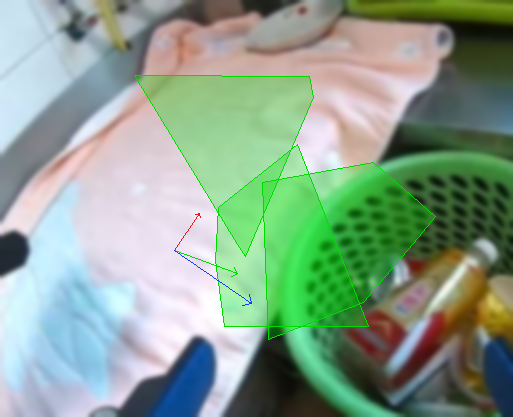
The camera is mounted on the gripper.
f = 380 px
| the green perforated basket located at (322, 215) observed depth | 0.345 meters |
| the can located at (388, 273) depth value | 0.365 meters |
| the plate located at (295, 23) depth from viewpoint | 0.636 meters |
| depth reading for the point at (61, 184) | 0.588 meters |
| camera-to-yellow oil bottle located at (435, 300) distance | 0.287 meters |
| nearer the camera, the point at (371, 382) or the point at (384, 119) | the point at (371, 382) |
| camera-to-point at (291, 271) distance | 0.314 meters |
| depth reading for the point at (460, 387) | 0.274 meters |
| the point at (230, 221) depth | 0.334 meters |
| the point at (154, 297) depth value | 0.312 meters |
